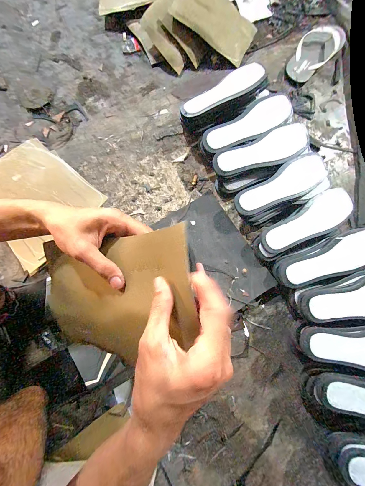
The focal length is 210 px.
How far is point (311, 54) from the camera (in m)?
0.61
